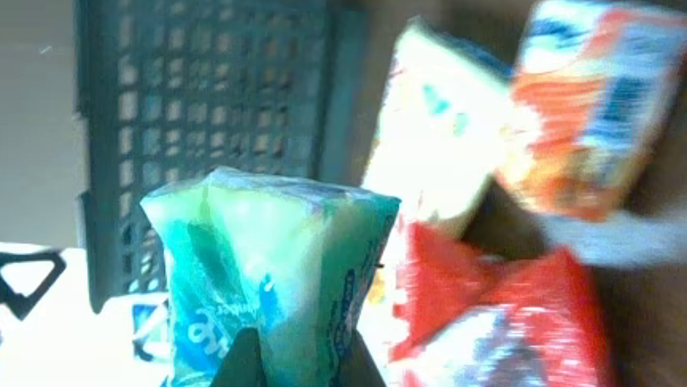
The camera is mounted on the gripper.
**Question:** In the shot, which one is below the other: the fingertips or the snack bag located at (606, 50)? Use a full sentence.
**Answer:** The fingertips appear below the snack bag located at (606, 50) in the shot.

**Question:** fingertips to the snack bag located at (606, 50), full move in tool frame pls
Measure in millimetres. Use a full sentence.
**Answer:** Seen from the gripper's frame, the fingertips reach the snack bag located at (606, 50) by moving 97mm right, 38mm up and 90mm forward.

